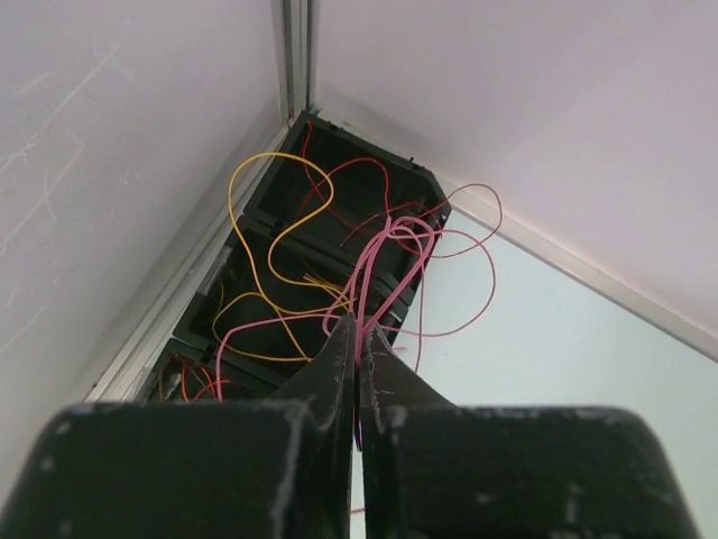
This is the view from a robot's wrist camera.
Prompt: Let me know the depth of the surface at (450, 437).
A: 3 centimeters
B: 2 centimeters
C: 5 centimeters
D: 7 centimeters
Response: A

Prompt: distance camera the surface at (92, 173)
A: 40 centimeters
B: 29 centimeters
C: 20 centimeters
D: 15 centimeters
Response: B

Prompt: State how much farther from the camera the surface at (462, 346) is than the surface at (692, 66).
A: 20 centimeters
B: 9 centimeters
C: 6 centimeters
D: 13 centimeters
Response: A

Prompt: Ranking the surface at (237, 265) and the surface at (159, 24) by distance from the camera, which comes out farther?
A: the surface at (237, 265)
B: the surface at (159, 24)
Response: A

